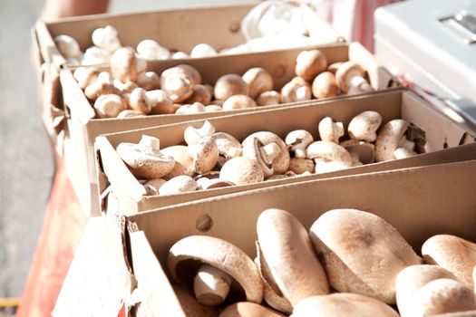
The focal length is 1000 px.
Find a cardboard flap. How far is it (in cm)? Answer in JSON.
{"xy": [118, 171], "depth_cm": 92.6}
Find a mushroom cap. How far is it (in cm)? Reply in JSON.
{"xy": [361, 253], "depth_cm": 82.8}
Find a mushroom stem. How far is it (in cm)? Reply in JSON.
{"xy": [211, 285], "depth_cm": 81.7}
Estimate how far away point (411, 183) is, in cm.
92.3
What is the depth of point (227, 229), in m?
0.880
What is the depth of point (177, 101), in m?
1.162
